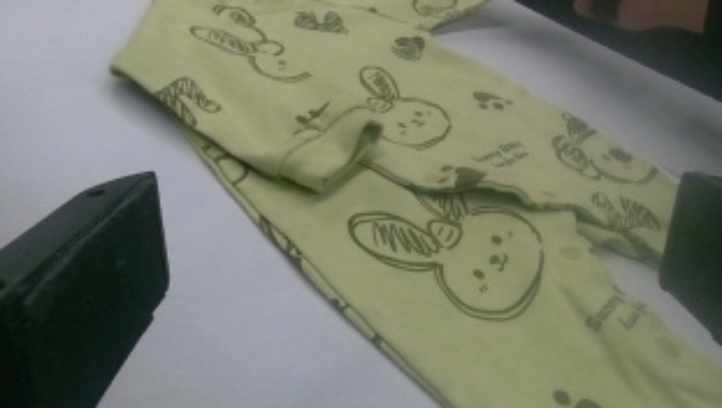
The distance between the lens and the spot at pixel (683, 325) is 24.1 centimetres.
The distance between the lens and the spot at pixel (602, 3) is 45.0 centimetres.
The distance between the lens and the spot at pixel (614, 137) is 38.1 centimetres.
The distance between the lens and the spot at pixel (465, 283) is 22.2 centimetres.
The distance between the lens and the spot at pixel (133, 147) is 24.1 centimetres.
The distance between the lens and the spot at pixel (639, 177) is 33.3 centimetres.
